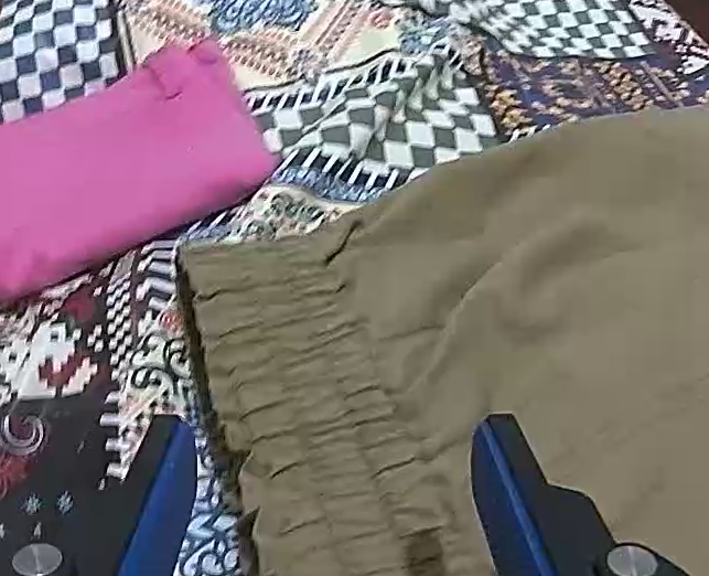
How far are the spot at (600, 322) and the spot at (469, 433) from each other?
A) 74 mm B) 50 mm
A) 74 mm
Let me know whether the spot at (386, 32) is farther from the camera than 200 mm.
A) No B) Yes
B) Yes
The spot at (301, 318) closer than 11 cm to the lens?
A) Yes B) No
B) No
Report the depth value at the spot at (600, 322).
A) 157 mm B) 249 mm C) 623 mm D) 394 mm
B) 249 mm
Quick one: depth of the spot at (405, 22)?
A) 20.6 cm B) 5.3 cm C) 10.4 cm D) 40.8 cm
D) 40.8 cm
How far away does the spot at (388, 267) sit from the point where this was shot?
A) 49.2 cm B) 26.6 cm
B) 26.6 cm
